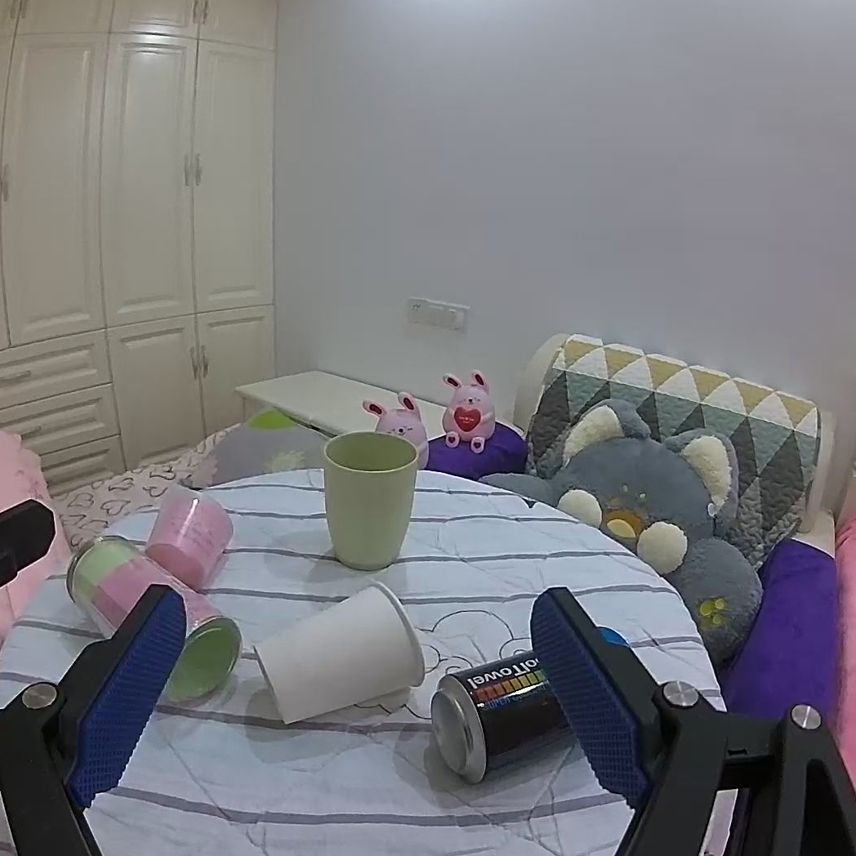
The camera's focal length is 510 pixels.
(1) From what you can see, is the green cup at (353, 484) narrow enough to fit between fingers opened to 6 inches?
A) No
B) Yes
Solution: B) Yes
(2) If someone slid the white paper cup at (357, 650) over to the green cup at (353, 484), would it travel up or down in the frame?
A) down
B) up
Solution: B) up
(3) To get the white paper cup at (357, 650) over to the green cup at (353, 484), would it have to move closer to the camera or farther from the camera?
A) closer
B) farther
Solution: B) farther
